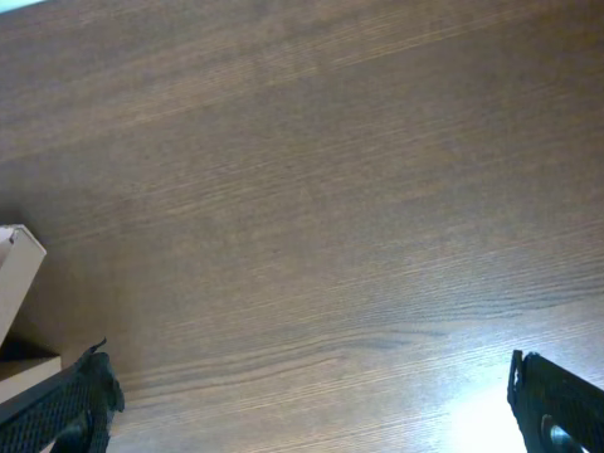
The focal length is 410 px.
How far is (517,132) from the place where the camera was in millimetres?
385

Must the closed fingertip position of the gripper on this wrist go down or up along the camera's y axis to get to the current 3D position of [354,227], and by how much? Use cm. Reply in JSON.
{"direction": "up", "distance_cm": 3.4}

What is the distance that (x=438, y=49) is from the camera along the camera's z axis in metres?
0.393

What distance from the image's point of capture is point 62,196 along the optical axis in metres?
0.419

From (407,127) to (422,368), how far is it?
9.15 inches

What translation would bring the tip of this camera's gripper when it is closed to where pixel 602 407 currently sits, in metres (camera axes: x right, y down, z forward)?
(0.047, -0.004, -0.028)

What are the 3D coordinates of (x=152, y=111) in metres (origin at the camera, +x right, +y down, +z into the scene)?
(-0.149, -0.116, 0.413)

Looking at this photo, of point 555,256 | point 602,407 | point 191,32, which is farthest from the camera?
point 191,32

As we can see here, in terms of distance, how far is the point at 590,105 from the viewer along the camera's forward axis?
380 mm

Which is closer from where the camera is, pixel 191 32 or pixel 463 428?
pixel 463 428

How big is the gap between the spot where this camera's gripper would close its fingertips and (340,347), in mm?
312

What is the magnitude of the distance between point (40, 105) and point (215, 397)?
0.344 m

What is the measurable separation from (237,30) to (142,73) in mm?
104

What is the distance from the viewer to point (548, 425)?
0.081 meters

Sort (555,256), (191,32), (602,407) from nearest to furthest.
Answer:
(602,407) < (555,256) < (191,32)

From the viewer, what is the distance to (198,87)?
410 millimetres

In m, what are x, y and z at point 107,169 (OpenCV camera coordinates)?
(-0.195, -0.058, 0.416)

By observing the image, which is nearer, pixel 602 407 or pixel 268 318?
pixel 602 407

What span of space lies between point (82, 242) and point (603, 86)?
53.5 centimetres

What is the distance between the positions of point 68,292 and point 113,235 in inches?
2.88

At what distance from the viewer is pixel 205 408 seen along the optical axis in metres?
0.402

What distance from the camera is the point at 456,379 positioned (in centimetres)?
38.4

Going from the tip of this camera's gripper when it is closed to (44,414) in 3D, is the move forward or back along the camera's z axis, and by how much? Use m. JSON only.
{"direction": "back", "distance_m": 0.022}

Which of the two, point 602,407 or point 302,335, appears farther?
point 302,335

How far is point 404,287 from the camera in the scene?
15.36 inches

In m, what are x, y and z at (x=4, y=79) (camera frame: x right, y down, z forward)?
(-0.305, -0.151, 0.427)

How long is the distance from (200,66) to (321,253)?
22.3cm
